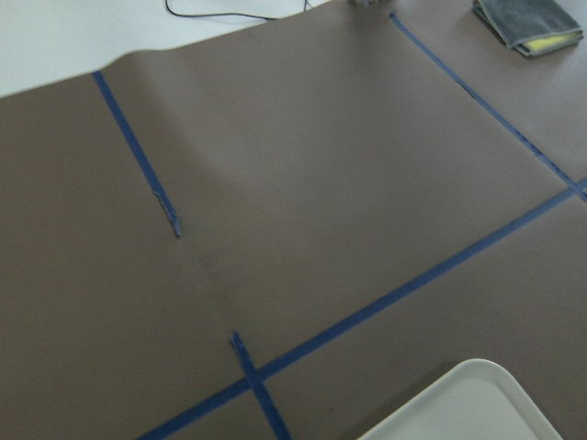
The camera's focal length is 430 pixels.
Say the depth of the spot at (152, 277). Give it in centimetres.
The depth is 37 centimeters.
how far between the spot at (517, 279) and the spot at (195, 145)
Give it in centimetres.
Approximately 35 centimeters.
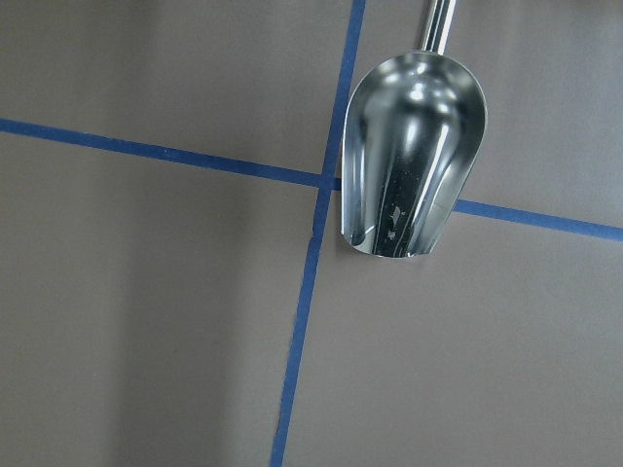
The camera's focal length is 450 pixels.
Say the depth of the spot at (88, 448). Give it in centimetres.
The depth is 35 centimeters.
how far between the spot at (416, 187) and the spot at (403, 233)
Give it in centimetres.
Approximately 3 centimeters.
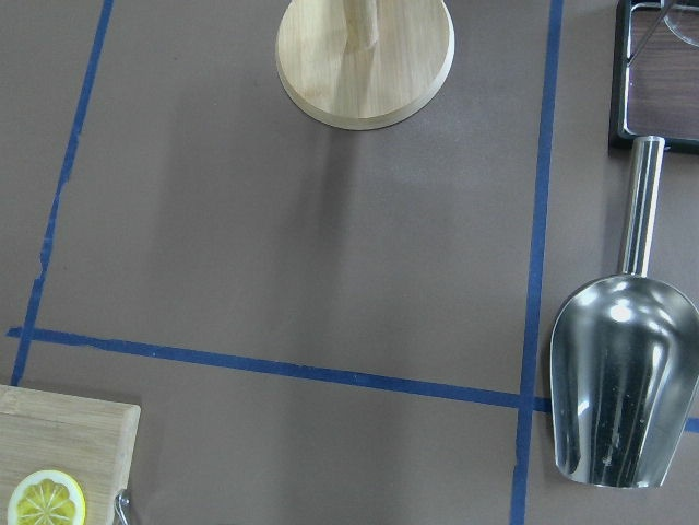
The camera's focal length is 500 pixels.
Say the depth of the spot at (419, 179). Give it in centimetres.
The depth is 41 centimeters.
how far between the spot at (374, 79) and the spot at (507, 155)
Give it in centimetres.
Approximately 13 centimeters.
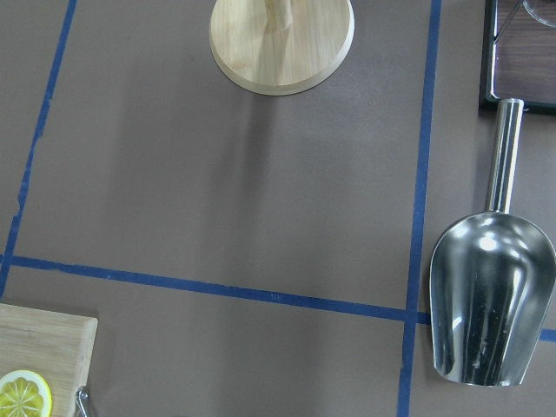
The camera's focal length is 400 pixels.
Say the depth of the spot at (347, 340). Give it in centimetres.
The depth is 36 centimeters.
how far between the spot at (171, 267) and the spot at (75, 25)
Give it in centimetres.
Approximately 30 centimeters.
